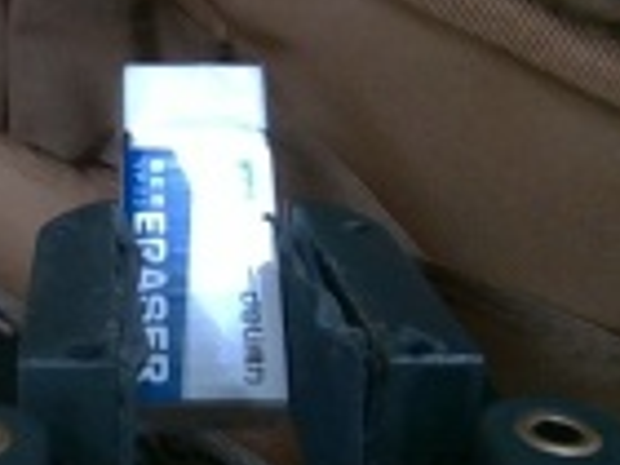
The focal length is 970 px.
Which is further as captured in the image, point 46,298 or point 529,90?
point 529,90

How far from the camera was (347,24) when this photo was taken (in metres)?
0.128

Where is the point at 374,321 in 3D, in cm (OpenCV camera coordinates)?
(0.5, 0.7, 8.0)

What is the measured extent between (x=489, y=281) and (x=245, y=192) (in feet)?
0.153

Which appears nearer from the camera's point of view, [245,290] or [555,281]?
[245,290]

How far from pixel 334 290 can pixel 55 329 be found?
0.026m

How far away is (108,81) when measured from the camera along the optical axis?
0.162 metres

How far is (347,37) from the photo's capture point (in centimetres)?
12.9

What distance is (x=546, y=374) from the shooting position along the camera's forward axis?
0.149m

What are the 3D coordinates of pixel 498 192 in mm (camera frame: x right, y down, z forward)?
(24, -5, 134)

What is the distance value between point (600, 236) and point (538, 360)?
2.5cm

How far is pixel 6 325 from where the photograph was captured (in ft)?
0.419

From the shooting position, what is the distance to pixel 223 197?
0.109m

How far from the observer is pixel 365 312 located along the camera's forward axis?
0.268ft

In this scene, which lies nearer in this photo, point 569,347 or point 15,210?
point 569,347

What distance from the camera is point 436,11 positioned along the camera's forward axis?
0.120m

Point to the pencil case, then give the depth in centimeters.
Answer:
(520,126), 12.6 centimeters
